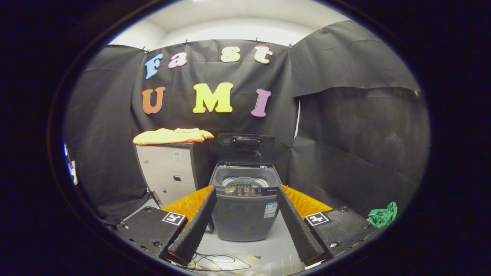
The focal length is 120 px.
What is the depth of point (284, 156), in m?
1.19
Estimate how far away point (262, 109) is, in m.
1.14
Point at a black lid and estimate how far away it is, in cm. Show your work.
Pixel: (249, 148)
Endpoints: (219, 147), (275, 150)
Size in the image = √((275 - 219)² + (150 - 147)²) = 56 px
Real size ≈ 37.2 cm
Depth = focal length × real size / size in the image = 120 × 37.2 / 56 = 79.7 cm
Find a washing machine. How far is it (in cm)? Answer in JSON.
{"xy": [246, 182], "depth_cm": 77.4}
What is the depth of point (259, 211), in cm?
46.9
